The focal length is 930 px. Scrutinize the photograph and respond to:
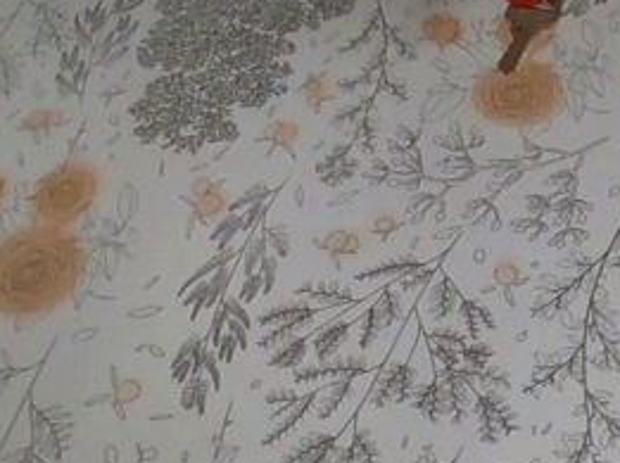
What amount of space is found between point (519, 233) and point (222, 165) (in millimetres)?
134

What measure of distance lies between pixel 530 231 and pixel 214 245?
0.13m

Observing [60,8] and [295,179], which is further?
[60,8]

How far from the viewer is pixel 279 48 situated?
450mm

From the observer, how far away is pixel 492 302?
341 mm

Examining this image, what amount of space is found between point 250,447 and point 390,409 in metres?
0.05

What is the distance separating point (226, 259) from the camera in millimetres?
378

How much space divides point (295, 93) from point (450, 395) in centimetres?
17.1

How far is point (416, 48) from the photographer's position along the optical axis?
433 millimetres

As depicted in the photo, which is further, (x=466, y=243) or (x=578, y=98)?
(x=578, y=98)

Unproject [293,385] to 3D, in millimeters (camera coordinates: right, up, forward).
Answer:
(-6, -56, 337)

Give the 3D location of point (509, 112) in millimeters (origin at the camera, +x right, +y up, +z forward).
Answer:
(87, 51, 398)

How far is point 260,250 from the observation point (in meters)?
0.38

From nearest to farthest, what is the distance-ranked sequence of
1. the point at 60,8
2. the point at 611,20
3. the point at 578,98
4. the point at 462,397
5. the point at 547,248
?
the point at 462,397
the point at 547,248
the point at 578,98
the point at 611,20
the point at 60,8

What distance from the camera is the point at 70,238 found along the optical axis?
0.40 m

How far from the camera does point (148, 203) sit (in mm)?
405

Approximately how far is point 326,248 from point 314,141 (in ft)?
0.20

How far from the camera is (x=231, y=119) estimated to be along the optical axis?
426mm

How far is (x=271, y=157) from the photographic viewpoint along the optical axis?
1.339ft

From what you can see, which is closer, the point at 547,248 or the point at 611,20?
the point at 547,248

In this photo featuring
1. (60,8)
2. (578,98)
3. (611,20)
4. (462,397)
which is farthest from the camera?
(60,8)

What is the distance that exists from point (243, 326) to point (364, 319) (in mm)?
47

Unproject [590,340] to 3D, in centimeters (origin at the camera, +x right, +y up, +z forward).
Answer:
(10.1, -3.9, 32.4)
